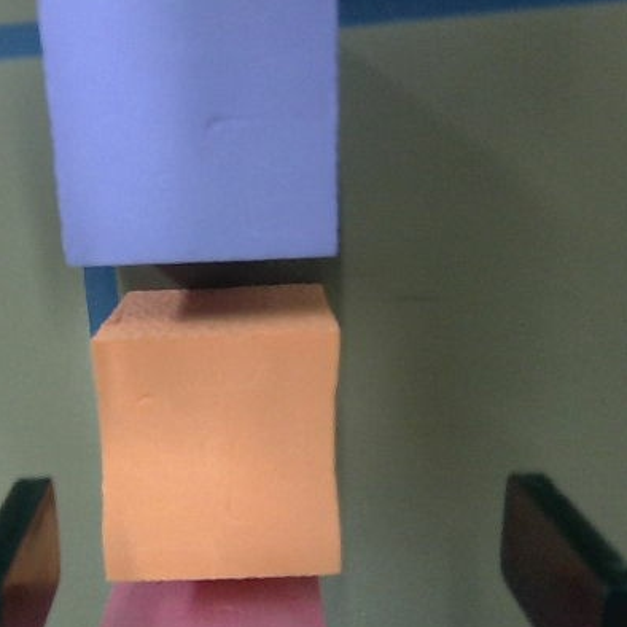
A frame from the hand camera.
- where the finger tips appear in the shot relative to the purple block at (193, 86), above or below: below
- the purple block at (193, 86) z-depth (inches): 6.1
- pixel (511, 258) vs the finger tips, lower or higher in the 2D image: higher
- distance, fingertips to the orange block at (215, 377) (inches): 1.2
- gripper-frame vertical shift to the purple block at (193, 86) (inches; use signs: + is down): -3.4
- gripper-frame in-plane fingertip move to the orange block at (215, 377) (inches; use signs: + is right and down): (-0.6, -0.8)
